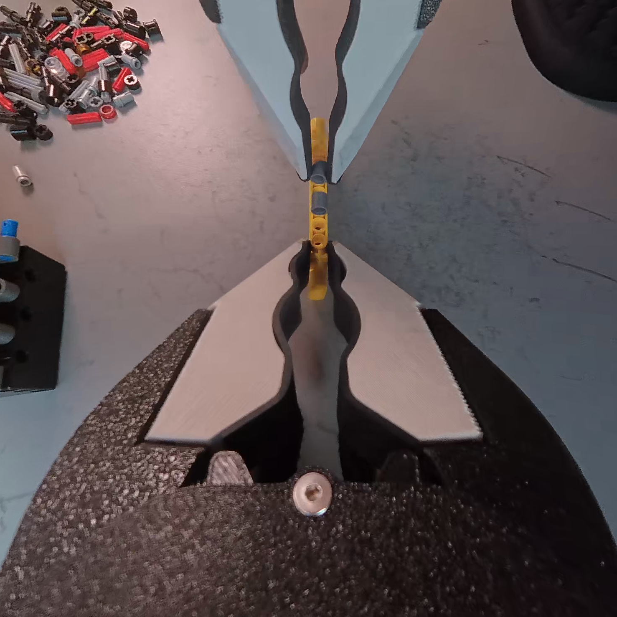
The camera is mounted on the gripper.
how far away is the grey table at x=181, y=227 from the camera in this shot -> Roughly 171 mm.
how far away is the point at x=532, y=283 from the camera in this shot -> Roughly 168 mm.
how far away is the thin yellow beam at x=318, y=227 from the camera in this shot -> Roughly 147 mm.
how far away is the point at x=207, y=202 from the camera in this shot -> Roughly 174 mm.
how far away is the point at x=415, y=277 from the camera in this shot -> Roughly 168 mm.
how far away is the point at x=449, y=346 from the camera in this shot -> Roughly 84 mm.
